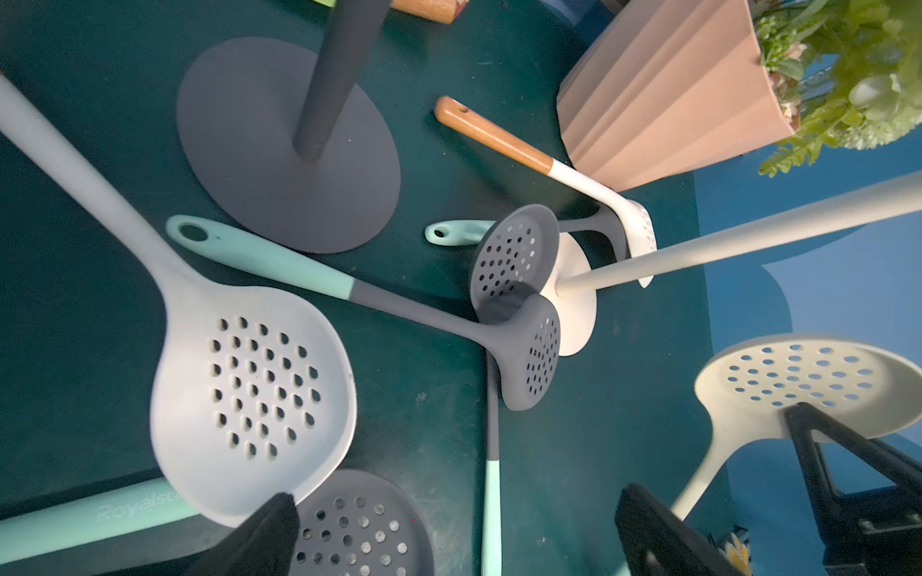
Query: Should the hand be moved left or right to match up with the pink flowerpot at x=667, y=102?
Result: right
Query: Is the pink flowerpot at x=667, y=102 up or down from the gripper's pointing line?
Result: up
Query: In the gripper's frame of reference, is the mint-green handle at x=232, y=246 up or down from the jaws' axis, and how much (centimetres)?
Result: 3.7 centimetres up
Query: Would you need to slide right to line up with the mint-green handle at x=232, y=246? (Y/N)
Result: N
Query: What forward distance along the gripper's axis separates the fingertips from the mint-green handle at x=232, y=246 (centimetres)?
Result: about 11.3 centimetres
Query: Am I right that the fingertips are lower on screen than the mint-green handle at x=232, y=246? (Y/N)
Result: Y
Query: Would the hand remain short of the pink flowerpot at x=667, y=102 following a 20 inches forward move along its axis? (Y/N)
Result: N
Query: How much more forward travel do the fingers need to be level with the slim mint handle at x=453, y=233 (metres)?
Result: about 0.211 metres
